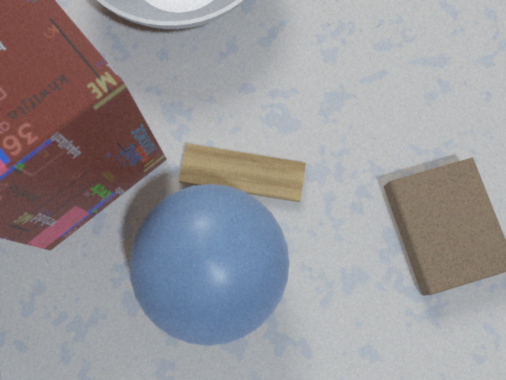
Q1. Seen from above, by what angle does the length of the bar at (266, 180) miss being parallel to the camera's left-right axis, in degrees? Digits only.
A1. 9

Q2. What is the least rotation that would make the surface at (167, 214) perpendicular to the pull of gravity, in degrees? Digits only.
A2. 42

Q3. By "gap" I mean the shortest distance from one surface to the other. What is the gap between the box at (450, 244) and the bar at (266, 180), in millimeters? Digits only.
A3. 41

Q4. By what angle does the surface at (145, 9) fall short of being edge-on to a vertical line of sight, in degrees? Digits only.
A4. 48

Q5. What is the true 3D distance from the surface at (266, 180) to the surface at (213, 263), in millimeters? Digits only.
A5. 80

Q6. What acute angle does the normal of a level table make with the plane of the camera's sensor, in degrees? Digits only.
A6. 78

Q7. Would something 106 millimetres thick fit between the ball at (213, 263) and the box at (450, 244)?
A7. no

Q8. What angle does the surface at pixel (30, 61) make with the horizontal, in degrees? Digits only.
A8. 0

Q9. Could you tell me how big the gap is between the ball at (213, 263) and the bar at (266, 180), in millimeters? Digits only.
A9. 15

